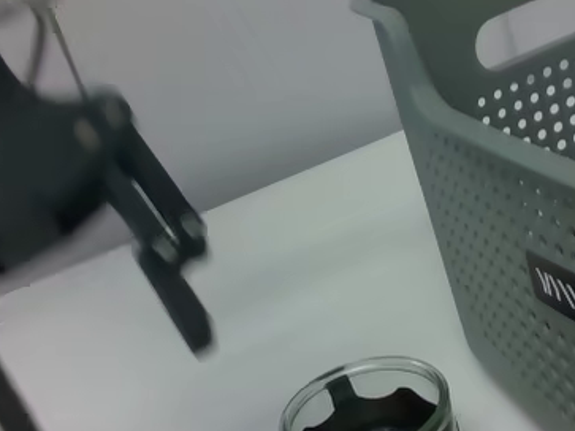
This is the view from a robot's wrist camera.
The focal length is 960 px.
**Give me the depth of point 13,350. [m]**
Around 0.677 m.

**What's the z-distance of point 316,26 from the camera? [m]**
It's 0.817 m away.

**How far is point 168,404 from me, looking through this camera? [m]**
Close to 0.546 m.

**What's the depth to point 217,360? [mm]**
I'd estimate 575 mm.

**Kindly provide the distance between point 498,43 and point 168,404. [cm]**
Just about 48.1 cm.

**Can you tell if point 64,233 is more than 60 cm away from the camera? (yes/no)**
no

